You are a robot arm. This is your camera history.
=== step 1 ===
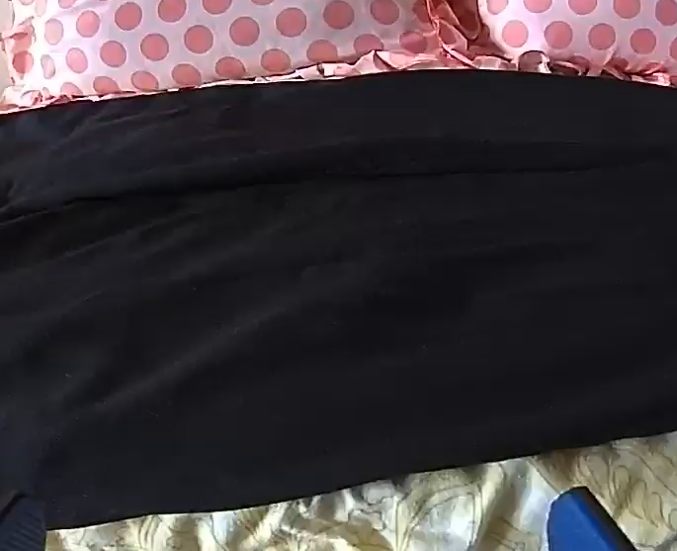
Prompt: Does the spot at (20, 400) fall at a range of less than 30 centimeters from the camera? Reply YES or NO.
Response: YES

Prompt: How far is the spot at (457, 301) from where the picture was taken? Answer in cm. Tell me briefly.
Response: The spot at (457, 301) sits about 21 centimeters away.

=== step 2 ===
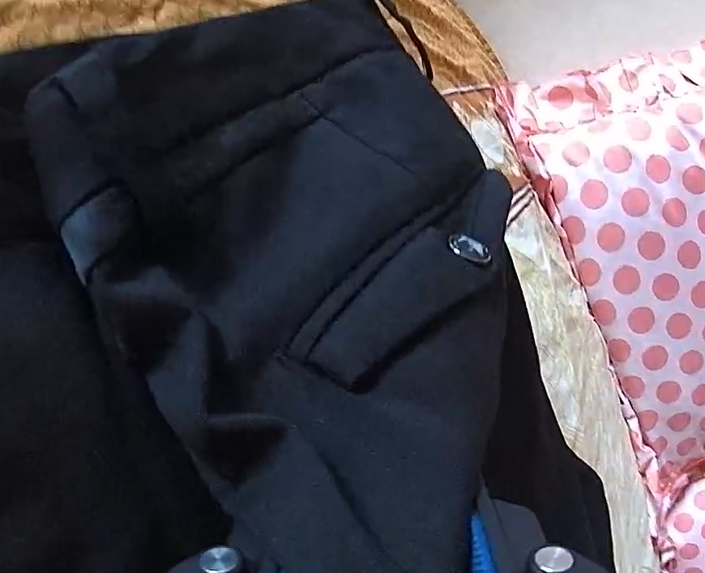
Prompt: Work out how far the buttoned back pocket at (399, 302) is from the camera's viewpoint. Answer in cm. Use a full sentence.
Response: The camera is 12 centimeters from the buttoned back pocket at (399, 302).

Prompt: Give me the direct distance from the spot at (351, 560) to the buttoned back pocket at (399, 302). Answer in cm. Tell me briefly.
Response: I'd say 6 centimeters.

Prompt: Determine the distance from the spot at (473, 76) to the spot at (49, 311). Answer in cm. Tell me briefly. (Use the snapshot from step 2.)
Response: Around 41 centimeters.

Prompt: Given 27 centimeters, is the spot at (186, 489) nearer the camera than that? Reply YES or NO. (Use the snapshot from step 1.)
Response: YES

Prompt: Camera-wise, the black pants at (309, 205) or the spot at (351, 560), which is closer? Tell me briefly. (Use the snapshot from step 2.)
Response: That would be the spot at (351, 560).

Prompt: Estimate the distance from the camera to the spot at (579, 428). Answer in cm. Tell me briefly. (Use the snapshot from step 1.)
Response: Roughly 16 centimeters.

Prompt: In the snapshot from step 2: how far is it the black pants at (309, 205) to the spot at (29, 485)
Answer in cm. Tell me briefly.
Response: About 9 centimeters, straight-line.

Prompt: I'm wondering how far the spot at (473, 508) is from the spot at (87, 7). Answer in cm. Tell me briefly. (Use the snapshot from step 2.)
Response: About 19 centimeters.

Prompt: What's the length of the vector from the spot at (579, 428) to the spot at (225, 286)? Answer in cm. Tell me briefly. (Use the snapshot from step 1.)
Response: 14 centimeters

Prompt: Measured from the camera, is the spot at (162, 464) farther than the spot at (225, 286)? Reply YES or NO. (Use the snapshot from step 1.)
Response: NO

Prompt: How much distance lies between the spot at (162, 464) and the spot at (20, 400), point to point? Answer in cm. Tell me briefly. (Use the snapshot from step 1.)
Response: approx 6 centimeters

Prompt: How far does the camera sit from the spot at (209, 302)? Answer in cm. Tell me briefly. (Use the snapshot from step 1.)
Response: I'd estimate 22 centimeters.

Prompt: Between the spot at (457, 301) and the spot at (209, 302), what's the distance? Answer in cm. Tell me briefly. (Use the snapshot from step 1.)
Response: Approximately 9 centimeters.

